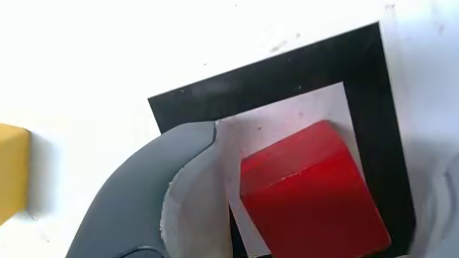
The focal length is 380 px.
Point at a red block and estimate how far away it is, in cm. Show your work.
Position in the image: (306, 198)
Edge pixels: (259, 231), (363, 179)
Span in the image = sqrt((363 - 259)^2 + (231 - 179)^2) = 116 px
Physical span: about 3.8 cm
Distance = focal length * physical span / span in the image = 380 * 3.8 / 116 = 12.4 cm
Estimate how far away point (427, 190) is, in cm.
16.8
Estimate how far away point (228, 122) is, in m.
0.164
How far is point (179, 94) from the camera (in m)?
0.162
